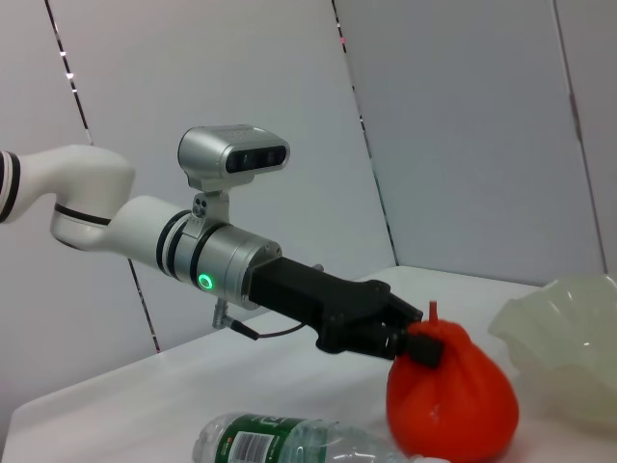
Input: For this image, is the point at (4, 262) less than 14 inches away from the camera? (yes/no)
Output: no
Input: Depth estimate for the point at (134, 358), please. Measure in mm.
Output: 821 millimeters
